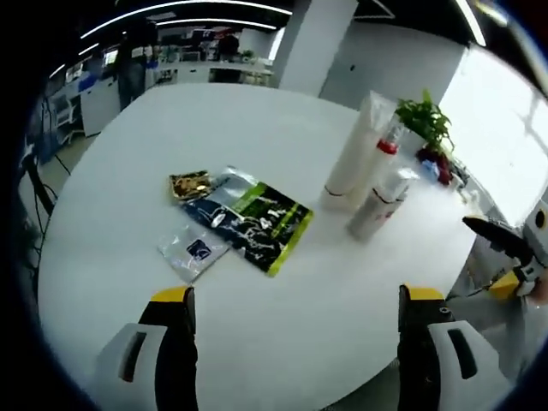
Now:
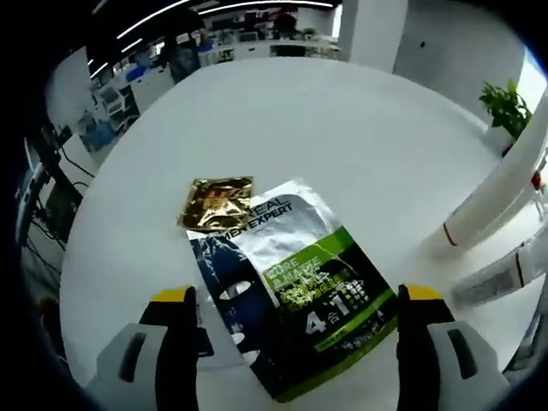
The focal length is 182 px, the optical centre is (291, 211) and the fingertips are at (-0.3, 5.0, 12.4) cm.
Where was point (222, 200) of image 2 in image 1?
[192, 183]
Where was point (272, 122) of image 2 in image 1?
[216, 137]
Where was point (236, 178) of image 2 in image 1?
[197, 172]
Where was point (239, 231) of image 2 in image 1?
[208, 194]
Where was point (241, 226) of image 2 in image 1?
[208, 192]
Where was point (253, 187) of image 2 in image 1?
[209, 174]
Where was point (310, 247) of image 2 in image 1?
[247, 193]
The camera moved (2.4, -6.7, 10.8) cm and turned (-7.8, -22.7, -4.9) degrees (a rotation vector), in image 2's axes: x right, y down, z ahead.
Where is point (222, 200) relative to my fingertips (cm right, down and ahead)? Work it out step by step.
Same point in image 1: (192, 183)
Lens distortion: too large to triangulate
Estimated depth: about 15.7 cm
Right of the camera: about -6.3 cm
Down from the camera: about -0.9 cm
Offset = (right, down, depth) - fingertips = (-6.3, -0.9, 15.7) - (-0.3, 5.0, 12.4) = (-6.0, -5.9, 3.3) cm
Between the fingers? no
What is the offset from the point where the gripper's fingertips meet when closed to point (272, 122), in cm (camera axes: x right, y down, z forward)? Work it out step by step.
Same point in image 1: (216, 137)
Lens distortion: too large to triangulate
Estimated depth: about 23.7 cm
Right of the camera: about -2.7 cm
Down from the camera: about -12.8 cm
Offset = (right, down, depth) - fingertips = (-2.7, -12.8, 23.7) - (-0.3, 5.0, 12.4) = (-2.4, -17.8, 11.3) cm
Between the fingers? no
